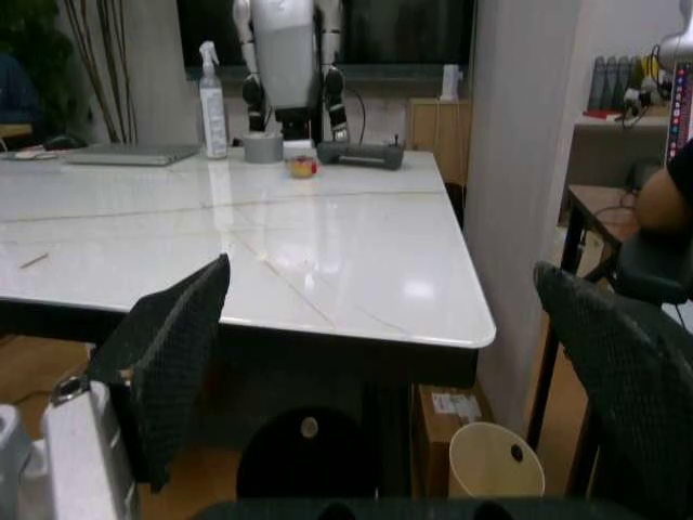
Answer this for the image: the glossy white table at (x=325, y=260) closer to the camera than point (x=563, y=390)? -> Yes.
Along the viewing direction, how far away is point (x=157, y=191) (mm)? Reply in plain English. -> Roughly 682 millimeters.
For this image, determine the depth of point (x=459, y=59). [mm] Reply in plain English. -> About 2234 millimeters from the camera.
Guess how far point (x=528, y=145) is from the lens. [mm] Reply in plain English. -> It's about 830 millimeters away.
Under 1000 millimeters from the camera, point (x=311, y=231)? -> Yes.
